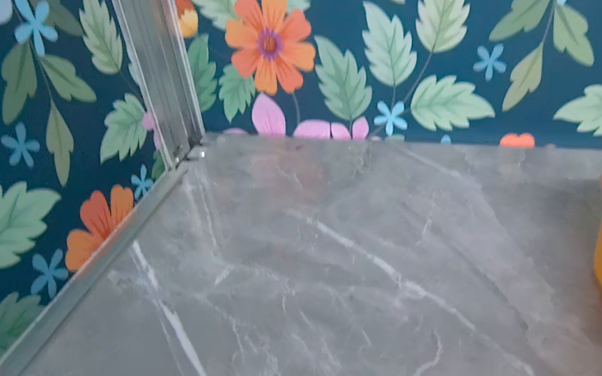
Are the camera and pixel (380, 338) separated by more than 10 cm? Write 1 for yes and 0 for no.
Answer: 1
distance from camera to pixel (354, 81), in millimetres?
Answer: 480 mm or so.
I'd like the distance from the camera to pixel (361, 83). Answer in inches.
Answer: Roughly 19 in from the viewpoint.
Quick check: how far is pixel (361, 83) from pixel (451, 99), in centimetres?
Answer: Straight line: 9 cm.
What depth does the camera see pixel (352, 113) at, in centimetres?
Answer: Roughly 49 cm.
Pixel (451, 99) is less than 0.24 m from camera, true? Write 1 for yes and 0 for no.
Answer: 0
